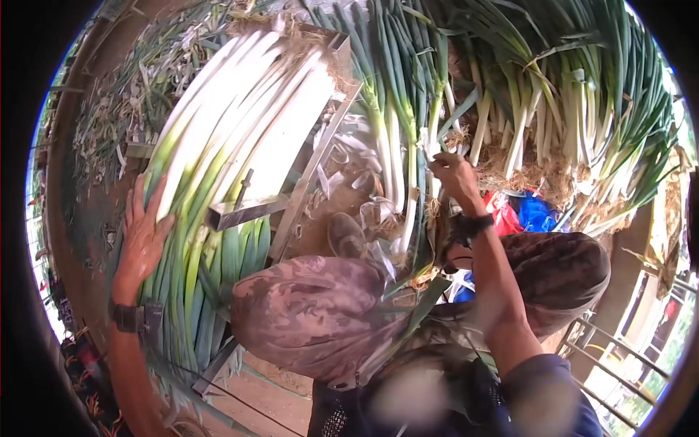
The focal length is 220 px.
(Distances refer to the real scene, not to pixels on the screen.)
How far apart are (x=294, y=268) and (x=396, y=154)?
0.447 metres

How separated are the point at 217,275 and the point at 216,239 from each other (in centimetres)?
5.9

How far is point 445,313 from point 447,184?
0.251m

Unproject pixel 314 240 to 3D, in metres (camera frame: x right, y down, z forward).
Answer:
(-0.163, 0.058, 0.699)

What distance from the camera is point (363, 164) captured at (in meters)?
0.642

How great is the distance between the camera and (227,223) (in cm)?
23.7

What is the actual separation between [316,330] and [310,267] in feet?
0.356

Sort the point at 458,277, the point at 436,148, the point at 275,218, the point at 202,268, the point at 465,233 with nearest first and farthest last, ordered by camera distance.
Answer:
the point at 202,268
the point at 465,233
the point at 275,218
the point at 436,148
the point at 458,277

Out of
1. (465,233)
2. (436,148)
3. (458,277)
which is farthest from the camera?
(458,277)

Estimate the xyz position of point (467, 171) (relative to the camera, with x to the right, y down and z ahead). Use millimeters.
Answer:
(190, -94, 377)

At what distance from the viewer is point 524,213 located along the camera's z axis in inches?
25.15

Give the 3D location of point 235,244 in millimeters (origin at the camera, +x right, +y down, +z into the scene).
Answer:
(-197, 34, 299)

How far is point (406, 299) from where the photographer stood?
724 mm

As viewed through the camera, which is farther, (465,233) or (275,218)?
(275,218)

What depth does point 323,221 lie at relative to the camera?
68.2cm

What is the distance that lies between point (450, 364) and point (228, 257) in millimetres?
421

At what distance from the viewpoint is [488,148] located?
0.614 metres

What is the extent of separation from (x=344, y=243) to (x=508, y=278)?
440 millimetres

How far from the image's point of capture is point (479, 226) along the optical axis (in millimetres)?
344

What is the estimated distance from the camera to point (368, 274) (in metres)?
0.479

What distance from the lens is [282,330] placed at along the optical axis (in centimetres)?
21.8

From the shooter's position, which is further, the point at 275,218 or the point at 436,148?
the point at 436,148
